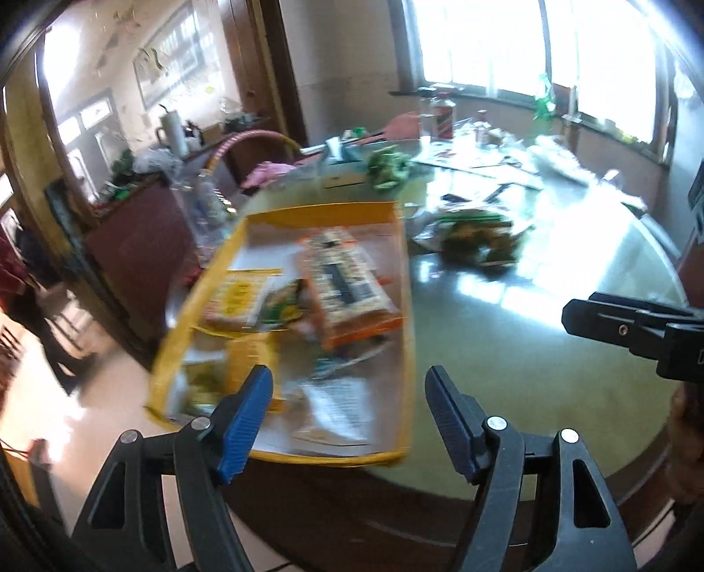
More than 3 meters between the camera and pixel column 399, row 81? no
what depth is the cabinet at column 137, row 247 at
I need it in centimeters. 91.5 centimeters, roughly.
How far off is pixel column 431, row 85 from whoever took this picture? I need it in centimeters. Looks like 128.3 centimeters.
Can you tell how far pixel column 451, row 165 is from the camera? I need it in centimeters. Depth: 54.8 centimeters.
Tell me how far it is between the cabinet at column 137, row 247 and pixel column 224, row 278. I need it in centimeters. roughly 99.7 centimeters
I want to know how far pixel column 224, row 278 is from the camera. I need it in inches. Roughly 12.6 inches from the viewpoint.
